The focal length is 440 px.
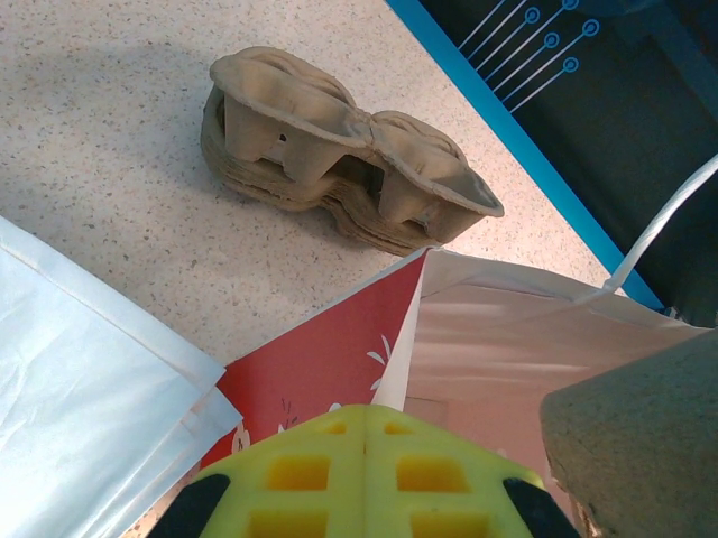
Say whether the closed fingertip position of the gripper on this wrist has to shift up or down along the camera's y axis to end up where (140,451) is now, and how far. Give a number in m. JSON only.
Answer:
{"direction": "down", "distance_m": 0.063}

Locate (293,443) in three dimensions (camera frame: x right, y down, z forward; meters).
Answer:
(-0.011, 0.029, 0.072)

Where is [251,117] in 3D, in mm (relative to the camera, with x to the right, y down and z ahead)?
(-61, -86, 246)

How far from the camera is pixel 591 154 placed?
1.843 feet

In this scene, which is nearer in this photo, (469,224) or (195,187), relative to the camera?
(469,224)

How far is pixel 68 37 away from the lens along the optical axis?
34.2 cm

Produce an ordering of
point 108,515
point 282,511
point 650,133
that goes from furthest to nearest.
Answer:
1. point 650,133
2. point 108,515
3. point 282,511

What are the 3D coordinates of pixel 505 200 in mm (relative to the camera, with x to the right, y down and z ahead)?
(177, -83, 526)

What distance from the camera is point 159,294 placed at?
12.53 inches

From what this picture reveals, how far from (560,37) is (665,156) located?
18.8 centimetres

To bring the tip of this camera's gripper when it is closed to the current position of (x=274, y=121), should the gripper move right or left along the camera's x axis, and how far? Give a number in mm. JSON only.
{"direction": "left", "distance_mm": 50}

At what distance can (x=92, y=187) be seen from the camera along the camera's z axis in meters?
0.318

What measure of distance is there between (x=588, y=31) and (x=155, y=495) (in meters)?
0.587

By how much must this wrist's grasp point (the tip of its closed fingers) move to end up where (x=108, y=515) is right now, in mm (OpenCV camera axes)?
(-127, 90, 124)

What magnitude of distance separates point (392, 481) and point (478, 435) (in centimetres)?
23.9

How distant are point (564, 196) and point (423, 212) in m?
0.379

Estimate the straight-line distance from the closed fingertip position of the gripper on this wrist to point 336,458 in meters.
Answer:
0.026

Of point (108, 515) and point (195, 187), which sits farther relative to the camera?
point (195, 187)

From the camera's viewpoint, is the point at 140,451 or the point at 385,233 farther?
the point at 385,233

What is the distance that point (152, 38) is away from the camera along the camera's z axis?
1.230 feet

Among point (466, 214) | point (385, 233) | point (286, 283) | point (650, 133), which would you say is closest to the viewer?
point (466, 214)

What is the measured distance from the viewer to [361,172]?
0.312 meters

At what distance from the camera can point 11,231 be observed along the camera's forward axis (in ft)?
0.733

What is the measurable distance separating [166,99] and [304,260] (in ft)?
0.586

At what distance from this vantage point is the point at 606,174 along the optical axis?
1.858 feet

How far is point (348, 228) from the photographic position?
0.357 metres
